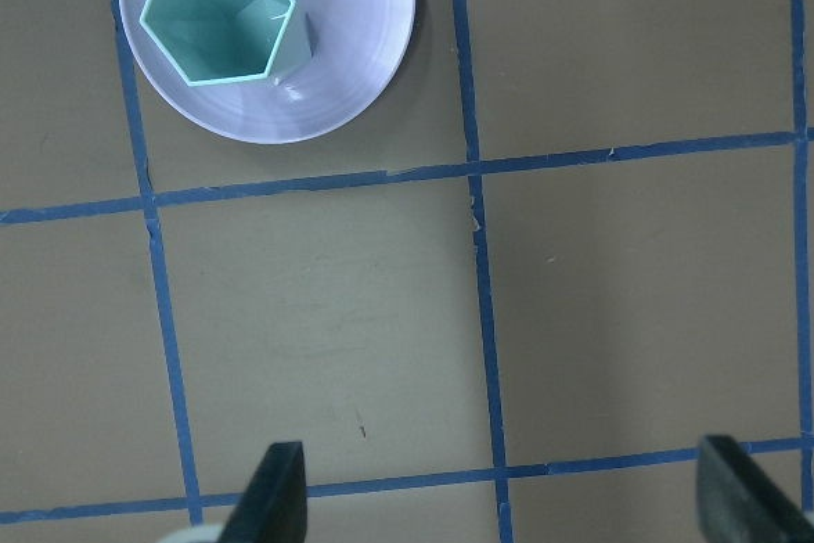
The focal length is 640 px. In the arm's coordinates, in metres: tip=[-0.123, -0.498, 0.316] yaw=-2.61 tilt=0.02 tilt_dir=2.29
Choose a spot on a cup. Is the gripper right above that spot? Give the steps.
Cup: at (215, 6)
Where the gripper would land: (462, 247)
Gap right in the picture: about -0.165 m
Gap up in the picture: about 0.170 m
Picture right, in the arm's axes = (cos(yaw), sin(yaw)) = (cos(-2.61), sin(-2.61)) = (-0.862, -0.507)
Picture up, in the arm's axes = (-sin(yaw), cos(yaw)) = (0.507, -0.862)
Move = gap right * picture right + gap up * picture up = -0.165 * (-0.862, -0.507) + 0.170 * (0.507, -0.862) = (0.228, -0.063) m
Goal = tip + move = (-0.123, -0.498) + (0.228, -0.063) = (0.105, -0.561) m
Distance to move = sqrt(0.228^2 + (-0.063)^2) = 0.237 m
Lined up (within 0.02 m)? 0.237 >= 0.02, so no
